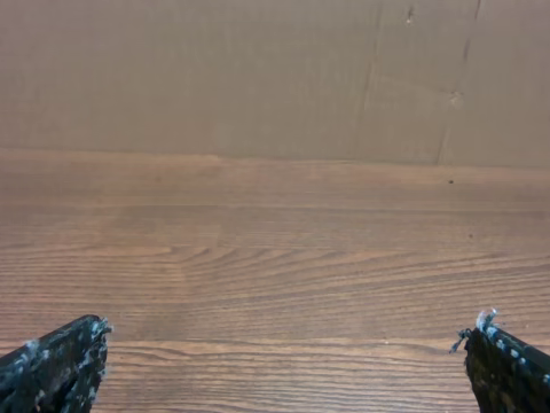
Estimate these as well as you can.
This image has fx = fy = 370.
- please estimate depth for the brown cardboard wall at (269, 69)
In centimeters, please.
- ~56 centimeters
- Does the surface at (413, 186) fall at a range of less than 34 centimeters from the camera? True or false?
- false
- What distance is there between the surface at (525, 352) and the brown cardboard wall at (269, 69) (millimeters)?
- ~543 millimeters
